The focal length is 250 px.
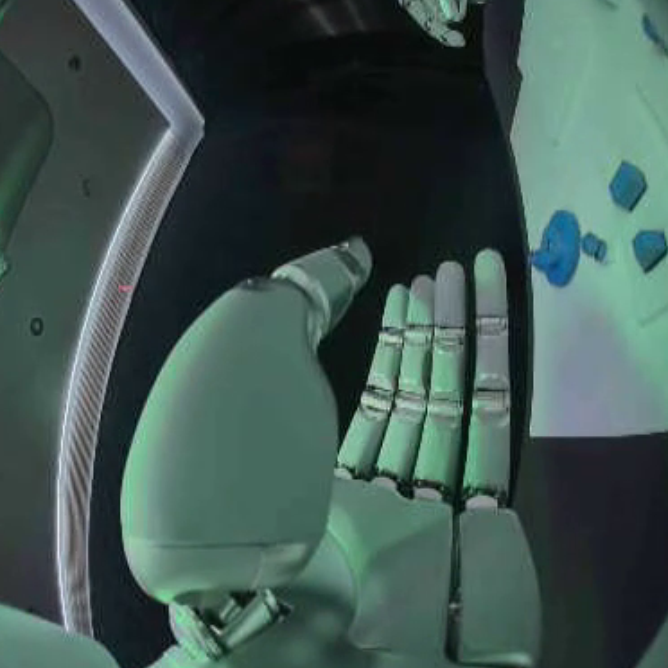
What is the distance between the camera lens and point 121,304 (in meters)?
1.18

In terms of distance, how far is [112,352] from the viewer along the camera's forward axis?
1.15 metres

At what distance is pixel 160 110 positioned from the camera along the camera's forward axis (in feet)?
3.70

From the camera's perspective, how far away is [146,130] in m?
1.09

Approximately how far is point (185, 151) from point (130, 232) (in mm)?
637

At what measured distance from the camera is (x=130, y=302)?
4.150 feet

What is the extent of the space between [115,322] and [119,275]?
244 mm

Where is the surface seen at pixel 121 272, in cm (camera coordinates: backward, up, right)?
(-116.0, 32.3, -136.7)

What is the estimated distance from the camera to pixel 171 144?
1272 mm

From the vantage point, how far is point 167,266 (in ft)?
3.73

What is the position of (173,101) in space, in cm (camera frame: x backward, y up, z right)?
(-117.7, 134.8, -113.5)

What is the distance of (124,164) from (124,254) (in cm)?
48.3

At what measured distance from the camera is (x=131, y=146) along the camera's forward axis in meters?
1.04
